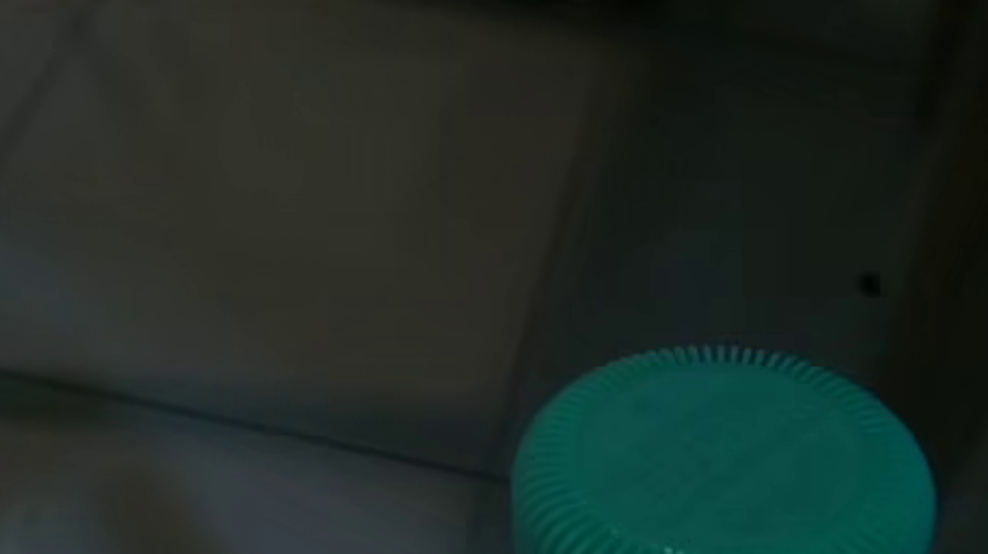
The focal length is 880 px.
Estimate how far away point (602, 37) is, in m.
0.799
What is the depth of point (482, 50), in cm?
78.6
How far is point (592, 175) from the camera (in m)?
0.737
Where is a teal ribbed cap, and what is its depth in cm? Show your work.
Pixel: (725, 503)
Opposite edges: (516, 549), (928, 549)
Size in pixels = 928 - 516 = 412 px
True size: about 3.0 cm
Depth = focal length * true size / size in pixels = 880 * 3.0 / 412 = 6.4 cm
